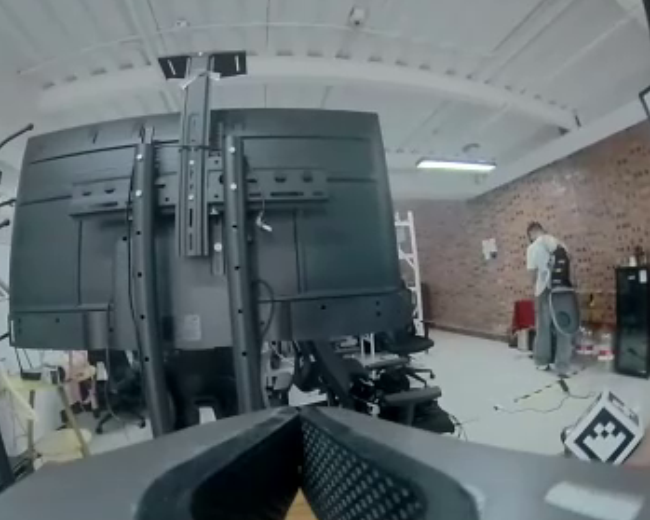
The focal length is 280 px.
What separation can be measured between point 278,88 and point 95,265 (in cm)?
231.1

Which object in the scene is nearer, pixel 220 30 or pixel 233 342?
pixel 233 342

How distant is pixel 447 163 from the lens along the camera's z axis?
325.6cm

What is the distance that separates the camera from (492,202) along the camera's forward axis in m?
4.130

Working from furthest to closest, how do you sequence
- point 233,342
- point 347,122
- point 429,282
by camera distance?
point 429,282 → point 347,122 → point 233,342

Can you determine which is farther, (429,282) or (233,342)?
(429,282)

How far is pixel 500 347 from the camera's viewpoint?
3743mm

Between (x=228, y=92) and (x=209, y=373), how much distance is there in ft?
7.652

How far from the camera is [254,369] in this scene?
0.553 m

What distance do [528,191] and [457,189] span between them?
3.515 ft

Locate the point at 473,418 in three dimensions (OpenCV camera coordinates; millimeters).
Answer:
(1247, 1284, 1988)

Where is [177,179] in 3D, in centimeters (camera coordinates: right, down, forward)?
(-34.8, -19.6, 61.1)

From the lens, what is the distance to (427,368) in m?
3.301

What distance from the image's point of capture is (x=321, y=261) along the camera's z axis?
0.740 metres

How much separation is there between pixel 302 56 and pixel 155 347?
2343 millimetres

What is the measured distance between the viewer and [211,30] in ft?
5.183

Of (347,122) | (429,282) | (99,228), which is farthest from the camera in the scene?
(429,282)

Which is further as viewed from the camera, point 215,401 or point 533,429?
point 533,429

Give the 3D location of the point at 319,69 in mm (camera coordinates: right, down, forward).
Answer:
(-25, -1507, 2008)

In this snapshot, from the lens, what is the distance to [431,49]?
6.462 feet

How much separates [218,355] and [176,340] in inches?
19.17

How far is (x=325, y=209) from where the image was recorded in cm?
76.4

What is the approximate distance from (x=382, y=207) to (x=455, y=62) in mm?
2292
